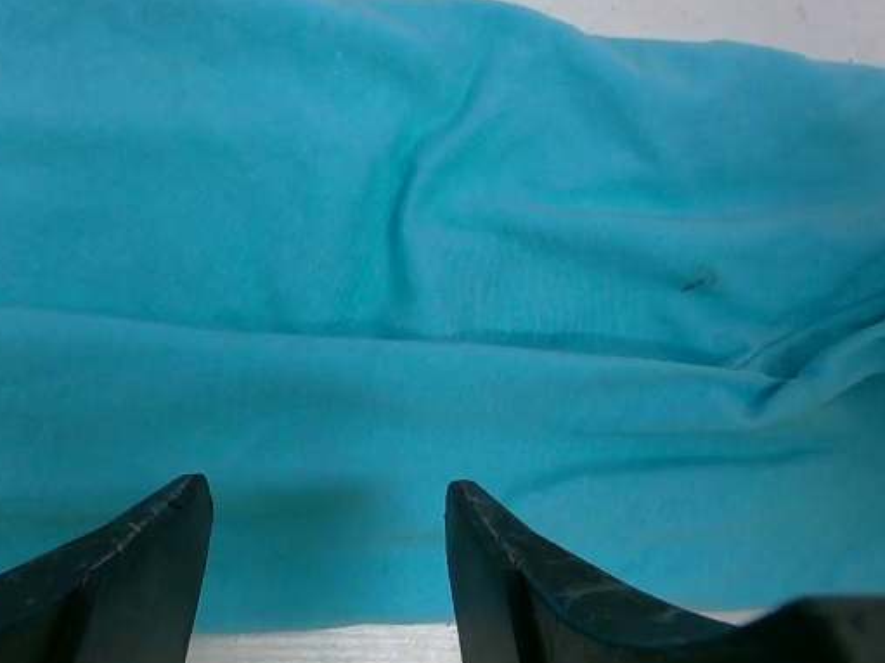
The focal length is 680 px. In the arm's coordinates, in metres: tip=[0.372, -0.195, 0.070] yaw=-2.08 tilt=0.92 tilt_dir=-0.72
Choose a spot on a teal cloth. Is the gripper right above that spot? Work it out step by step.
Teal cloth: pixel (336, 257)
Spot straight below the gripper: (285, 477)
Offset right in the picture ≈ 0.013 m
Offset up in the picture ≈ 0.065 m
Picture right, in the arm's axes = (cos(yaw), sin(yaw)) = (cos(-2.08), sin(-2.08)) = (-0.487, -0.873)
Picture up, in the arm's axes = (-sin(yaw), cos(yaw)) = (0.873, -0.487)
Move = offset right × picture right + offset up × picture up = 0.013 × (-0.487, -0.873) + 0.065 × (0.873, -0.487) = (0.050, -0.043) m
New position = tip + move = (0.372, -0.195) + (0.050, -0.043) = (0.422, -0.238) m
Distance to move = √(0.050² + (-0.043)²) = 0.066 m
Lined up (within 0.02 m)? 0.066 ≥ 0.02, so no
